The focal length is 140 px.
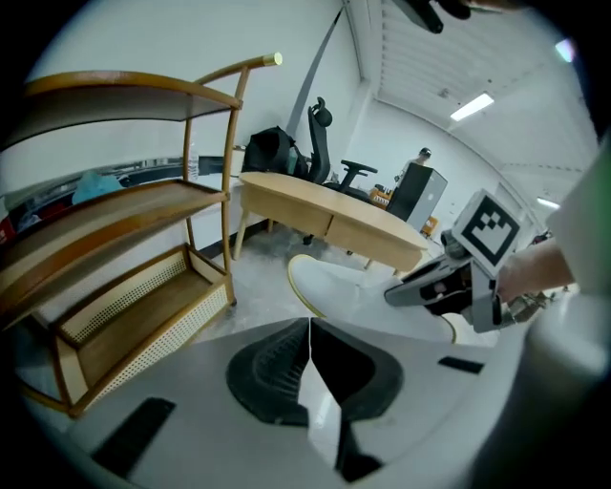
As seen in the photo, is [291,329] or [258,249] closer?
[291,329]

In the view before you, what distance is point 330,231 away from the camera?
1.763 feet

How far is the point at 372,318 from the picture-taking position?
182mm

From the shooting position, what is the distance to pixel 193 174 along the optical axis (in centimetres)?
50.8

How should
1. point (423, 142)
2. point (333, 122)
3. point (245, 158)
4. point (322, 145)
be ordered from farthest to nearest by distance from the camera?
point (423, 142)
point (333, 122)
point (322, 145)
point (245, 158)

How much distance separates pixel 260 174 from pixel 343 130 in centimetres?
248.8

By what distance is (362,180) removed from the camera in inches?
118.28

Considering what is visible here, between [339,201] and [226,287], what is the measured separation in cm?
59.8

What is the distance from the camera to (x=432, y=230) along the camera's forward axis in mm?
2697

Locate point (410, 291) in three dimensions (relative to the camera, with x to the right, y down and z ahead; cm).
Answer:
(13.4, 6.2, 15.5)

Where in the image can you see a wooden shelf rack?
(124,287)

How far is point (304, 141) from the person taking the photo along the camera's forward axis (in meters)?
1.346

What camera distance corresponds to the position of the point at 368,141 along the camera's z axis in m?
2.598

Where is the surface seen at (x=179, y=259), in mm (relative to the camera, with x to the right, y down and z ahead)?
(-538, 67, 490)

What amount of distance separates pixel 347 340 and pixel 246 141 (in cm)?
113.0

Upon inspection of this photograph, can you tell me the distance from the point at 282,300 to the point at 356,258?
75.3cm

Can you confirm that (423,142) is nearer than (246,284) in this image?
No

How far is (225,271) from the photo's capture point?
45.0 cm
